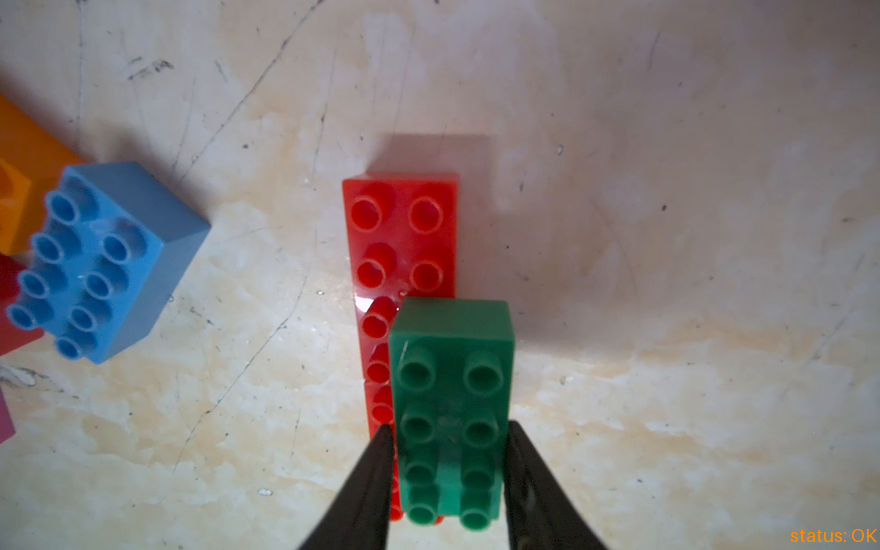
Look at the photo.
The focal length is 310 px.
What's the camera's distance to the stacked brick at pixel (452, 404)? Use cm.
8.4
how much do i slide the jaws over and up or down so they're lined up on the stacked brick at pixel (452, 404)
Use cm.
0.2 right, 2.0 up
